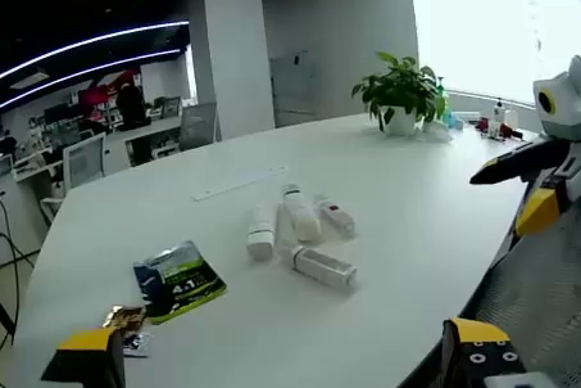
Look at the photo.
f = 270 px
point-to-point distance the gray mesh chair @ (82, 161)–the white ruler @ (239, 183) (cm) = 142.2
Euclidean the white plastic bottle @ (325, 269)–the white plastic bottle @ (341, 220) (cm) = 12.4
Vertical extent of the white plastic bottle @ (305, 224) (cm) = 3.7
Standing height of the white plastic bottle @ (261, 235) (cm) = 2.9
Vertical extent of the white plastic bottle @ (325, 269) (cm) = 2.8
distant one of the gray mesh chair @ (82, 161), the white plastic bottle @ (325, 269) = gray mesh chair
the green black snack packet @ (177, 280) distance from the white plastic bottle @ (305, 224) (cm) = 21.6
